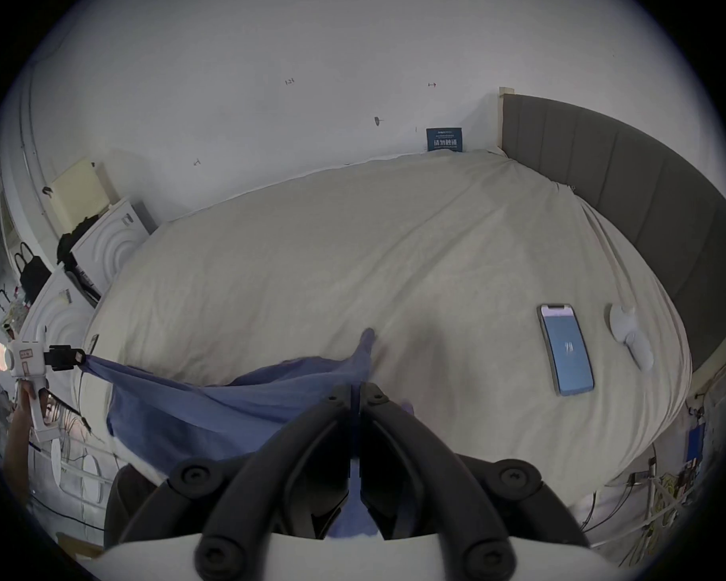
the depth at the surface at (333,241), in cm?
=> about 47.8 centimeters
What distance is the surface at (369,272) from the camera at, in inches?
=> about 15.5 inches
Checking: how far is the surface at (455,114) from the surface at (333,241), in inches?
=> about 36.1 inches
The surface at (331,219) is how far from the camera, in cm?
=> about 54.7 centimeters
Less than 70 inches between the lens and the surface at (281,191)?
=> yes
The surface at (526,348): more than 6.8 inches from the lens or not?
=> yes
